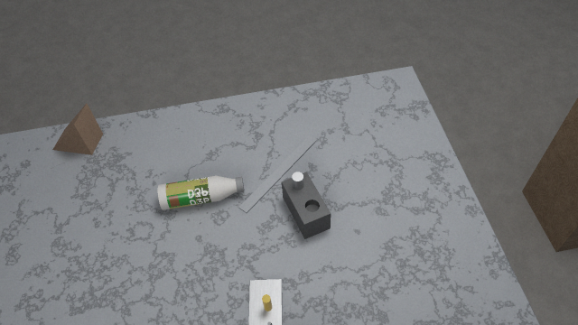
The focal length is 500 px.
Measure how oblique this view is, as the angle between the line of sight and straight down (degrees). 37
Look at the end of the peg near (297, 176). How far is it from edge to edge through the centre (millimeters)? 21
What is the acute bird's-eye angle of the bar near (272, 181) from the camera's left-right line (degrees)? 51
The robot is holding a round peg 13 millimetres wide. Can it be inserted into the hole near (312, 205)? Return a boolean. true
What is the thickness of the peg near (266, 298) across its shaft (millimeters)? 14
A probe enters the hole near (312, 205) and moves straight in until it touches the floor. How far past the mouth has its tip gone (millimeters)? 16
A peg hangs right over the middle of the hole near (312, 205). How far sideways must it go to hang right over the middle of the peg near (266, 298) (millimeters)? 184
